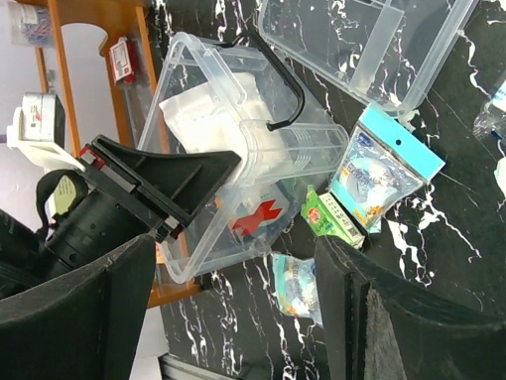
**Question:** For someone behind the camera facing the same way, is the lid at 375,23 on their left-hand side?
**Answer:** no

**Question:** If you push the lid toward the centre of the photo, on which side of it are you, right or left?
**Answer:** right

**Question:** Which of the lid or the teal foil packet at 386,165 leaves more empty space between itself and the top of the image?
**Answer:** the teal foil packet

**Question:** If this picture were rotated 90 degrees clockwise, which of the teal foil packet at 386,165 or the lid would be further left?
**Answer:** the teal foil packet

